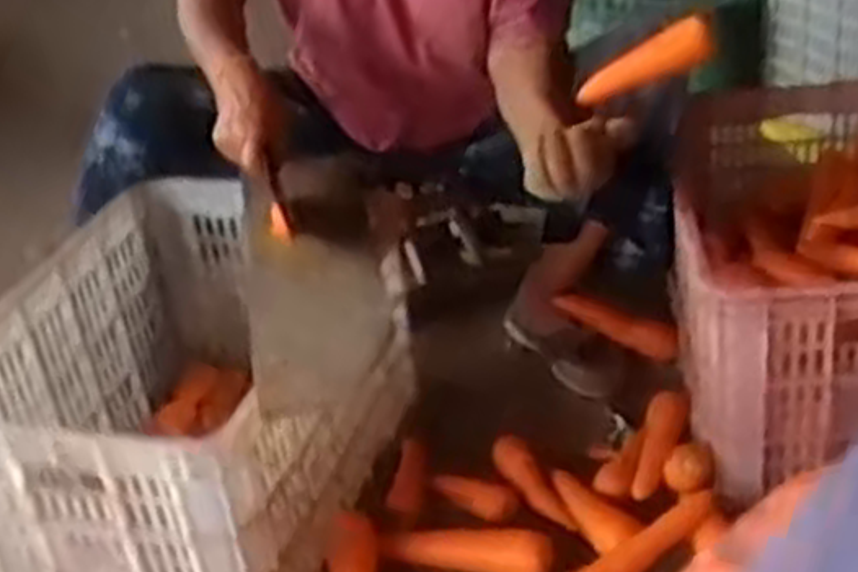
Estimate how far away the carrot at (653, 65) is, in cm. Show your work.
Opposite edges: (578, 106), (711, 22)
True size: about 16.5 cm
Apparent size = sqrt((711 - 578)^2 + (106 - 22)^2) = 157 px
Focal length: about 1290 px
Distance from the camera = focal length * true size / apparent size = 1290 * 16.5 / 157 = 135.6 cm
